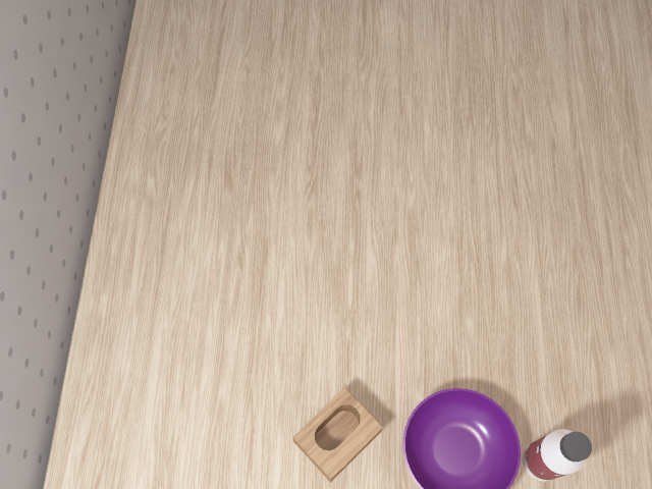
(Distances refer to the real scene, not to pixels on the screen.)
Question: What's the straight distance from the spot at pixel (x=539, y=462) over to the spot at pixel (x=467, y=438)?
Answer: 9.8 cm

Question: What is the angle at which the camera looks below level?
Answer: 67°

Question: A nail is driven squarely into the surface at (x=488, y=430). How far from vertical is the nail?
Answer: 35°

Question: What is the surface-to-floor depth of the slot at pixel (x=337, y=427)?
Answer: 4.0 cm

